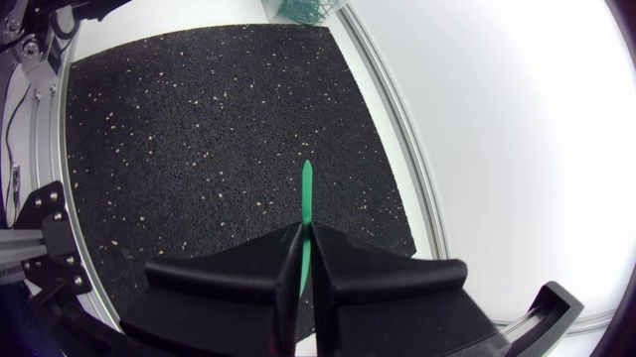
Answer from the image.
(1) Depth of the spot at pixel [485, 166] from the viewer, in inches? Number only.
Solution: 15.7
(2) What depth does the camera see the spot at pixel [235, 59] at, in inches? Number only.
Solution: 14.0
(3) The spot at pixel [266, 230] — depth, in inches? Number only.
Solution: 12.9
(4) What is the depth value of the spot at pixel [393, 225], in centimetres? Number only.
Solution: 45.5
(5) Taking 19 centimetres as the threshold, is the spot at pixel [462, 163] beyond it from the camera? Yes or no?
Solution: yes
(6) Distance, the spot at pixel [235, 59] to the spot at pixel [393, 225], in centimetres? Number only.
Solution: 46.0
